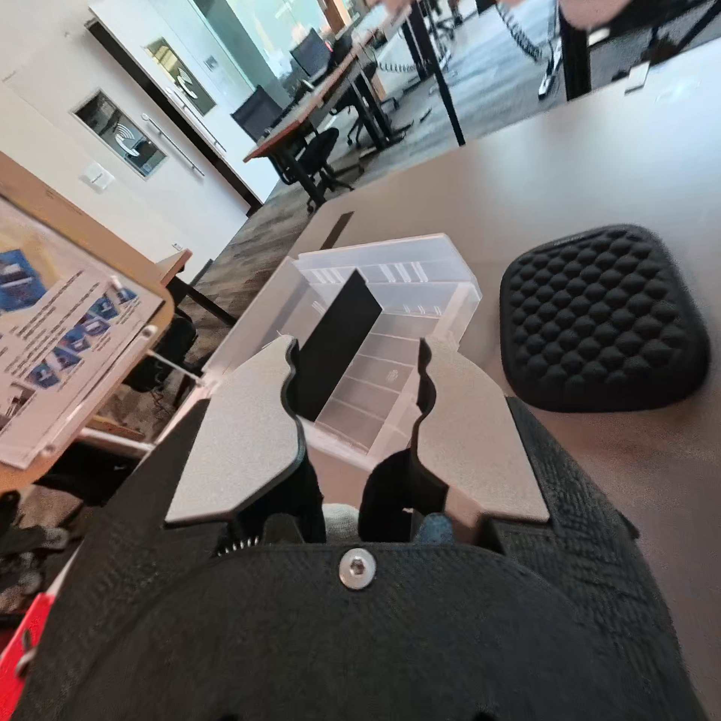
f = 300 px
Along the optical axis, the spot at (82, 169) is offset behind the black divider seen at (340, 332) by 303.2 centimetres.
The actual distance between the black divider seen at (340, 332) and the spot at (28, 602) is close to 286.4 centimetres.
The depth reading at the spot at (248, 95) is 463.4 centimetres.
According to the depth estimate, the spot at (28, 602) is 182.3 centimetres from the camera.
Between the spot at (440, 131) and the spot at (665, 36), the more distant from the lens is the spot at (440, 131).
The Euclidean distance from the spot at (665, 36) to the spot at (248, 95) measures 582.9 centimetres.
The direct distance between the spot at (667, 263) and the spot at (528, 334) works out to 10.7 centimetres.
